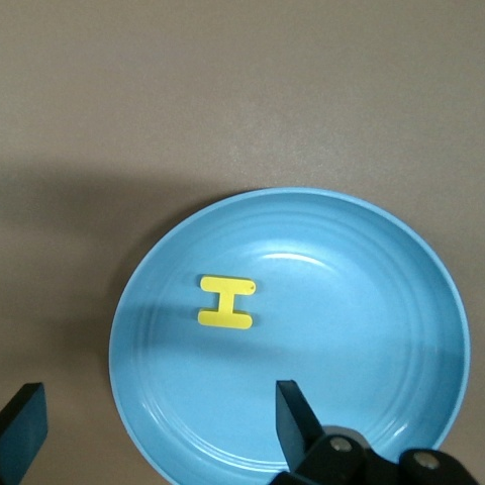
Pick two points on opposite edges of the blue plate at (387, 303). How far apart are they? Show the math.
Real span ≈ 19.2 cm
Edge pixels: (109, 364), (460, 302)
Span in pixels = √((460 - 109)² + (364 - 302)²) = 356 px
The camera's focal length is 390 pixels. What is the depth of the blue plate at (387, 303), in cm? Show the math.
Distance = focal length × real span / span in pixels = 390 × 19.2 / 356 = 21.0 cm
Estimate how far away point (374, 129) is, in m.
0.219
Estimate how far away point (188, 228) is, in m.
0.207
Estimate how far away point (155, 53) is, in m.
0.217
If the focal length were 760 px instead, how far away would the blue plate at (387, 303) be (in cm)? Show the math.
Distance = focal length × real span / span in pixels = 760 × 19.2 / 356 = 41.0 cm
